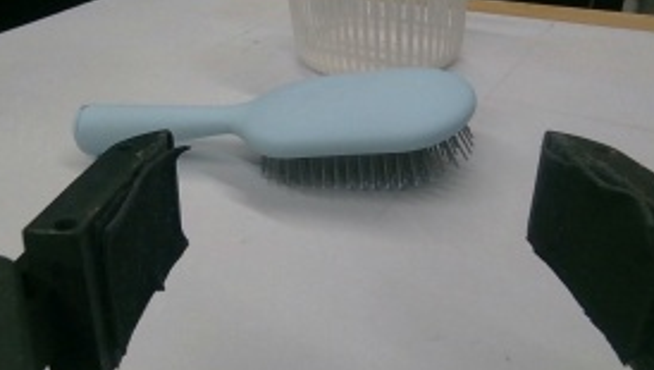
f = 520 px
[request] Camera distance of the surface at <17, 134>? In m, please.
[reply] 0.341 m
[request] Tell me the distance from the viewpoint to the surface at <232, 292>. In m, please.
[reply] 0.213 m
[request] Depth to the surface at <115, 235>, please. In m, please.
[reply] 0.072 m
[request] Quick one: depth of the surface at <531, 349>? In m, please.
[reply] 0.181 m
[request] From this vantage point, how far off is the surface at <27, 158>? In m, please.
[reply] 0.315 m
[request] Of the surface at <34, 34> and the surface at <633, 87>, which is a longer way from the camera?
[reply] the surface at <34, 34>
